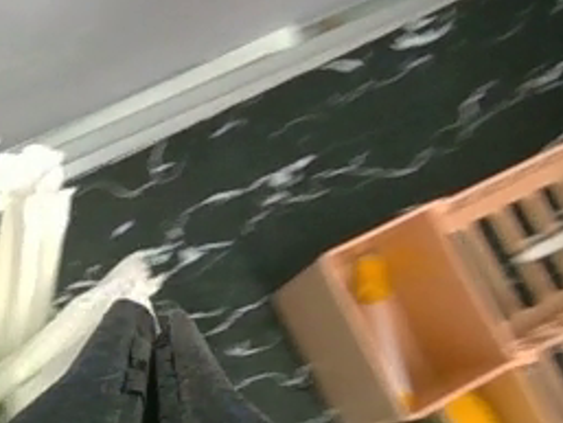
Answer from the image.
What depth does the camera see the point at (145, 110) at? Use a full sentence.
The camera is separated from the point at (145, 110) by 53.3 cm.
What distance separates the point at (145, 110) from the point at (465, 402)? Use a full sentence.
Measured in 3D, the distance from the point at (145, 110) to the point at (465, 402) is 23.1 cm.
how far apart the point at (347, 156) and the point at (51, 281)
Use a full sentence.
A straight line from the point at (347, 156) to the point at (51, 281) would be 27.8 cm long.
Depth of the point at (347, 156) from the viewer? Use a full sentence.
Looking through the camera, the point at (347, 156) is about 55.9 cm away.
What's the camera depth reading for the point at (31, 176)? Use a full sentence.
From the lens, the point at (31, 176) is about 29.1 cm away.
